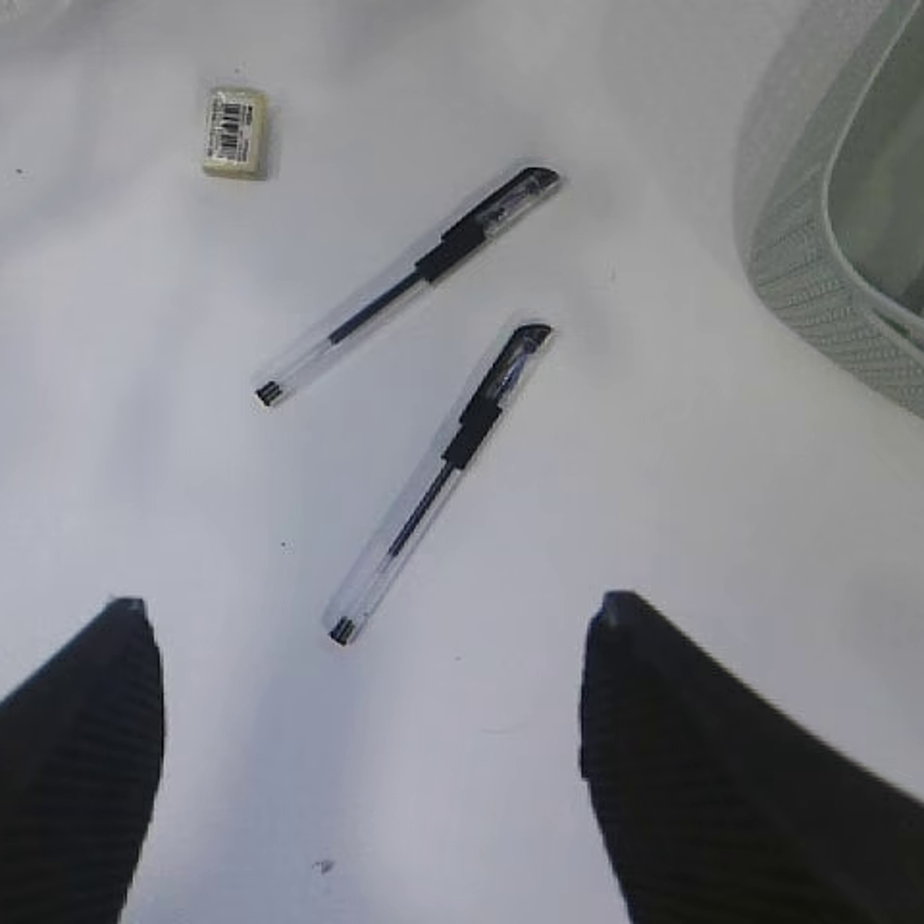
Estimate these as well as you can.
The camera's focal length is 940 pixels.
How far is the small yellowish eraser displaced sideways from the gripper fingers? Measure in centimeters. Digits only. Positive means left.
=> 4.8
Give me the fingertip distance to the pen at pixel column 397, row 538. Measure in centimeters. Digits only.
=> 25.7
If I'm looking through this camera, how far away is the small yellowish eraser? Measure in centimeters. Digits only.
=> 38.1
